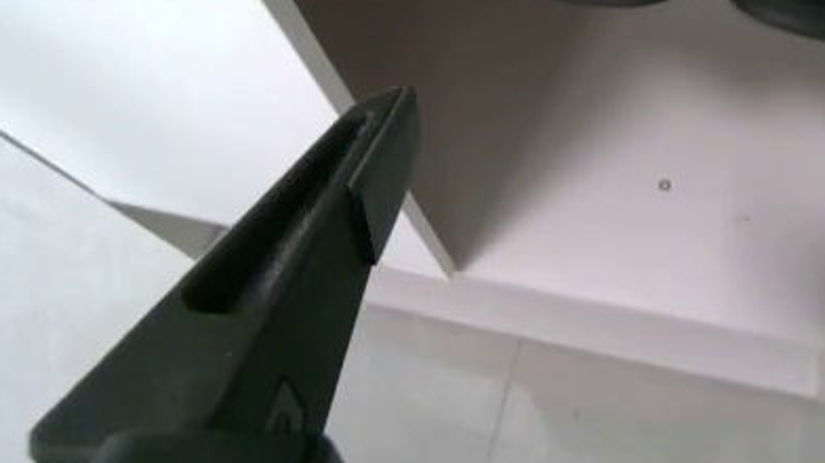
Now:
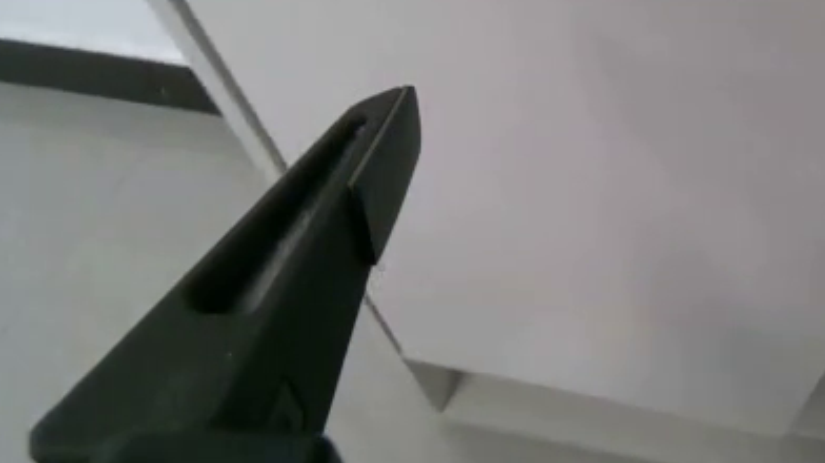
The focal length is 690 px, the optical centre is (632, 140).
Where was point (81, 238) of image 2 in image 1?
out of view
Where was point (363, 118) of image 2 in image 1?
on the gripper
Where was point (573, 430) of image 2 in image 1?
hidden
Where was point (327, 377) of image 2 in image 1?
on the gripper
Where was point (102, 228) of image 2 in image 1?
out of view
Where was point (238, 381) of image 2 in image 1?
on the gripper
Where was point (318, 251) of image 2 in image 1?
on the gripper
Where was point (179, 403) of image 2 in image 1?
on the gripper
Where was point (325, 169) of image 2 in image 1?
on the gripper
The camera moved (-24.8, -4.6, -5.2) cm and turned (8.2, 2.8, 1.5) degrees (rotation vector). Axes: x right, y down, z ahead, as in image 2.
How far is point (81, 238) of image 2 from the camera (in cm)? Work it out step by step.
Match in image 1: out of view, so can't triangulate
Depth by eye: about 73.9 cm
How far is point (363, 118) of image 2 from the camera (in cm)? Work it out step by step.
Match in image 1: it moves with the camera, so can't triangulate
Depth by eye: about 11.6 cm
